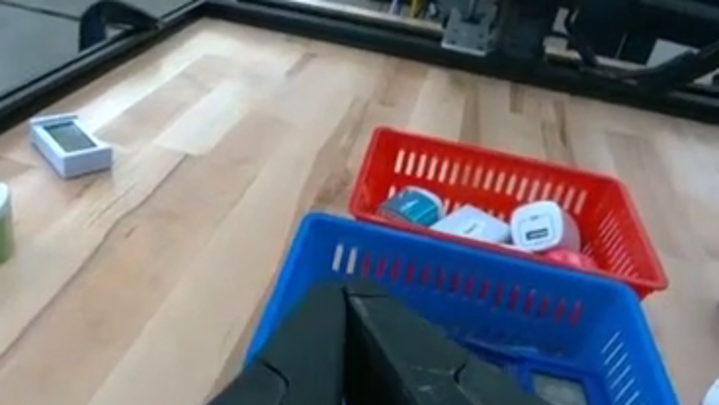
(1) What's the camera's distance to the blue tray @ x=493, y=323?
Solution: 12.3 in
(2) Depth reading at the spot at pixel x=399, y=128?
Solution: 21.9 in
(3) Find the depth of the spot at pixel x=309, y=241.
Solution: 11.4 in
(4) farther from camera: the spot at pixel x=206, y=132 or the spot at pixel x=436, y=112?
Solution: the spot at pixel x=436, y=112
